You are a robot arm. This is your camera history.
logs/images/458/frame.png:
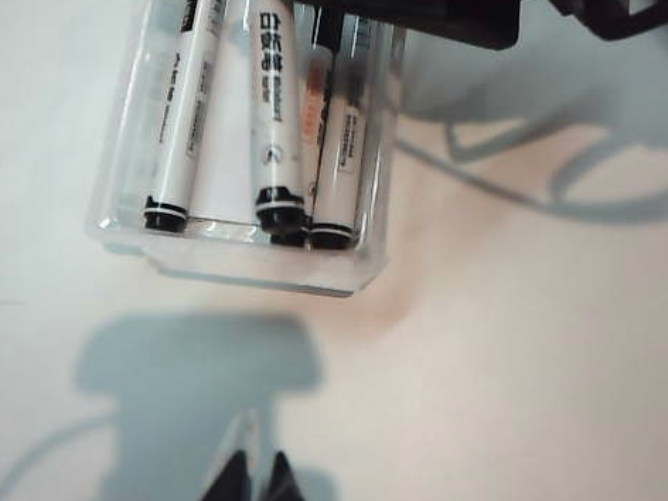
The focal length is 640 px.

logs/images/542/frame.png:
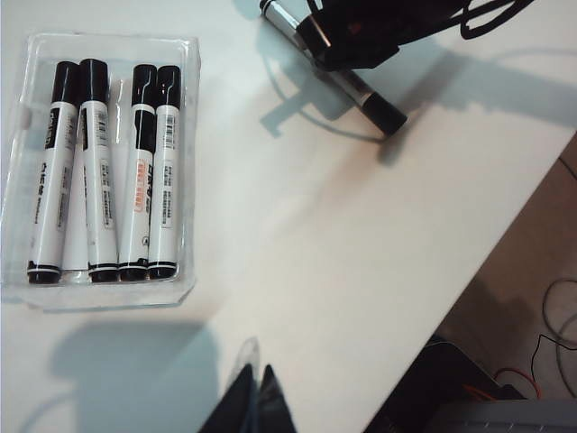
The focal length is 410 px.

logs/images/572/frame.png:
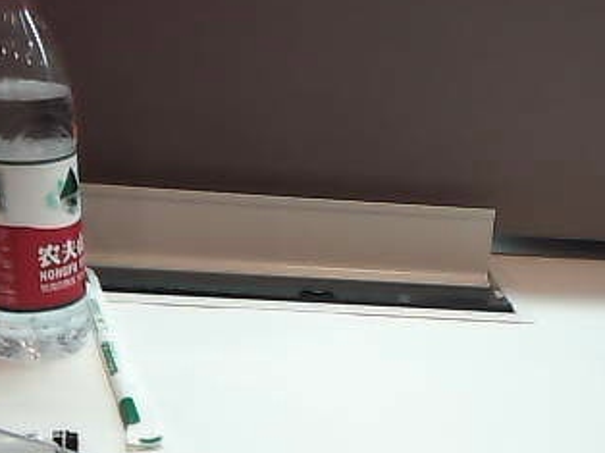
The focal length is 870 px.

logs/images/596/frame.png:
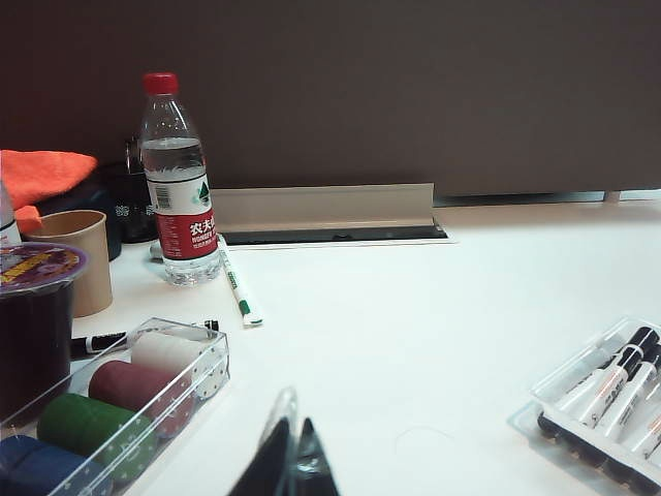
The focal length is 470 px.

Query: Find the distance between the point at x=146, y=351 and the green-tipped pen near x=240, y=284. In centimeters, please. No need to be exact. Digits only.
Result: 17
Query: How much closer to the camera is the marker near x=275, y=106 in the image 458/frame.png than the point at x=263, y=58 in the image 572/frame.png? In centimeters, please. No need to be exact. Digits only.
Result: 48
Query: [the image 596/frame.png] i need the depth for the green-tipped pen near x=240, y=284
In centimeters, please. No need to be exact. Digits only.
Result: 52
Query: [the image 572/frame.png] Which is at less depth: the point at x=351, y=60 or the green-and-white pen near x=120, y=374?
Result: green-and-white pen near x=120, y=374
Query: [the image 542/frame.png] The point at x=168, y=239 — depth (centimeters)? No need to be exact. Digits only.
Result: 24
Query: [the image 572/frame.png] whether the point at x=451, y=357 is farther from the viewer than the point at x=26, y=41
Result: Yes
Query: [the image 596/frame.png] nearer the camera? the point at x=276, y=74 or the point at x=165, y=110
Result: point at x=165, y=110
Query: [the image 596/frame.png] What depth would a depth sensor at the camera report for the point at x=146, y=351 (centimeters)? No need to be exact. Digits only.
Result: 35
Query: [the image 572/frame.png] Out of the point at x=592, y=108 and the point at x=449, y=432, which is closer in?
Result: point at x=449, y=432
